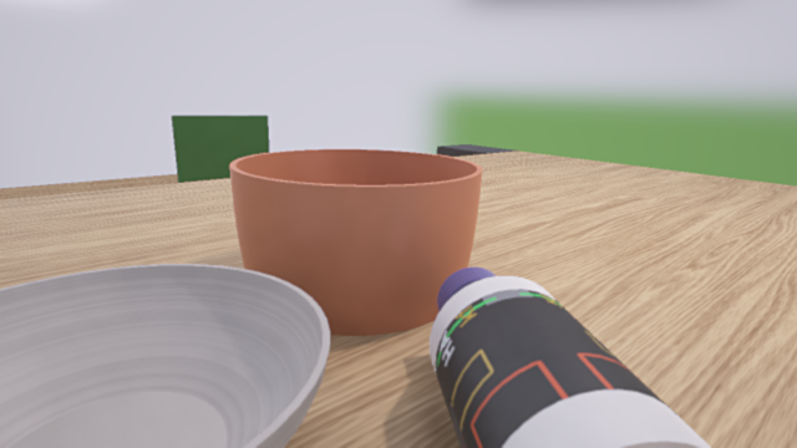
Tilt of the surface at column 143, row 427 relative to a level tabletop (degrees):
0
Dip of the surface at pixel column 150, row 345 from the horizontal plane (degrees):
43
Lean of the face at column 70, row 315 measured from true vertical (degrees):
32
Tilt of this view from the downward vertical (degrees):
74
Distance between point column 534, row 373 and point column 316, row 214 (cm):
11
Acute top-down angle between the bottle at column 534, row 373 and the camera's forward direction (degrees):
8
